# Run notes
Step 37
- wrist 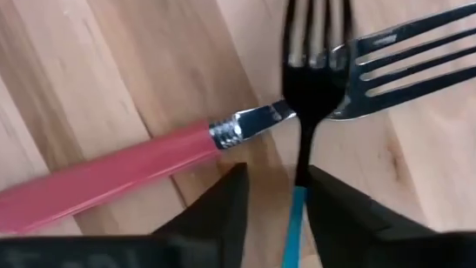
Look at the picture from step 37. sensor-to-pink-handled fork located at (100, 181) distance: 10.1 cm
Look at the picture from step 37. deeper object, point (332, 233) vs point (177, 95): Point (177, 95)
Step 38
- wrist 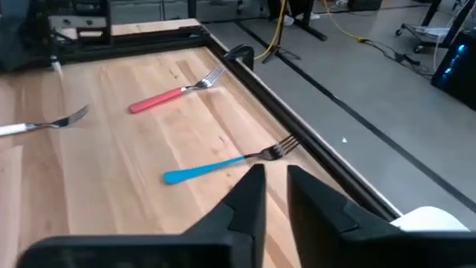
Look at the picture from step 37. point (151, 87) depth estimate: 10.1 cm
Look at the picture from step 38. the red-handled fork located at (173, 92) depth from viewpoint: 51.0 cm
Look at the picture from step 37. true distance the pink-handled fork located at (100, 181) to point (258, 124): 5.9 cm
